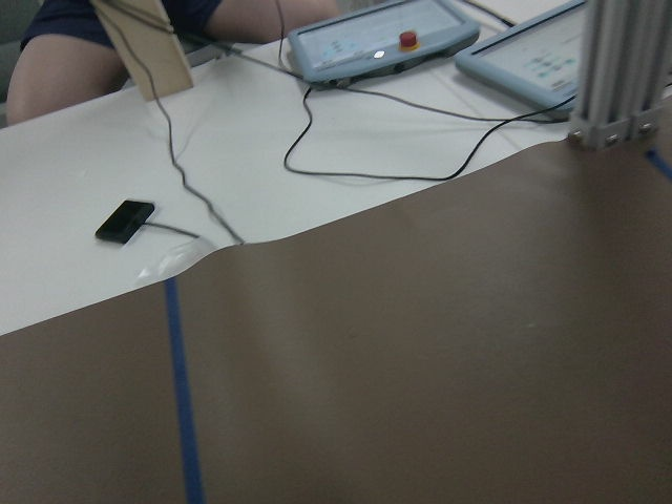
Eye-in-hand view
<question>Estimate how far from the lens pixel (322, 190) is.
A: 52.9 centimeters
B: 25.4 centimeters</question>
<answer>A</answer>
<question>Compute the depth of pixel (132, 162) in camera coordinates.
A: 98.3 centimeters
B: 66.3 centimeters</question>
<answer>B</answer>
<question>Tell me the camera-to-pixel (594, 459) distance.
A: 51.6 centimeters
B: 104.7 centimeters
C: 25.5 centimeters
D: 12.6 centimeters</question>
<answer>C</answer>
